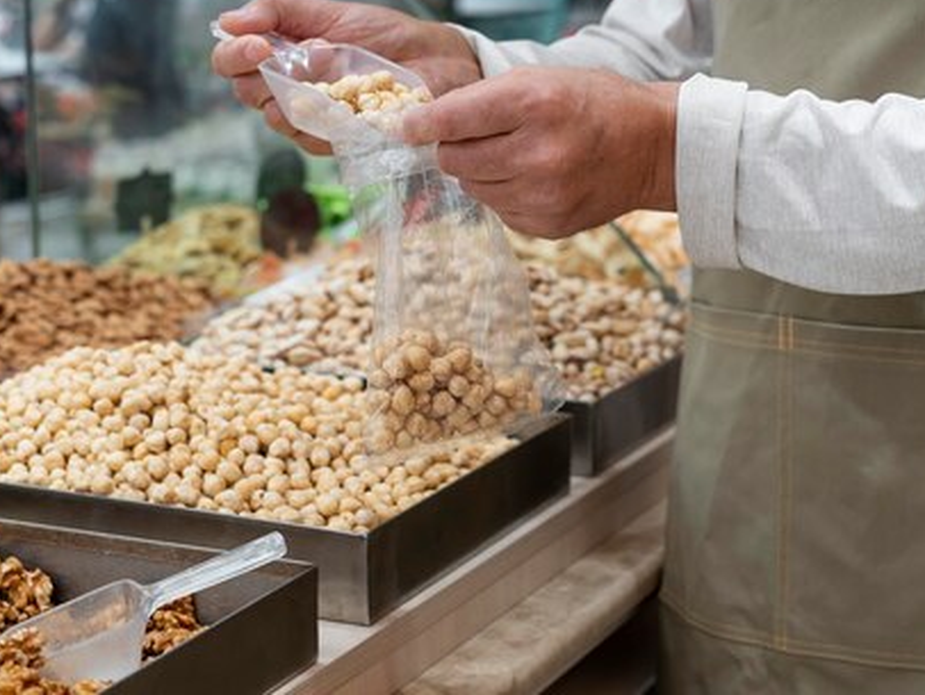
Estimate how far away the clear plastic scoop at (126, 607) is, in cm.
157.9
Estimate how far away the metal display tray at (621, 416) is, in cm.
233.2
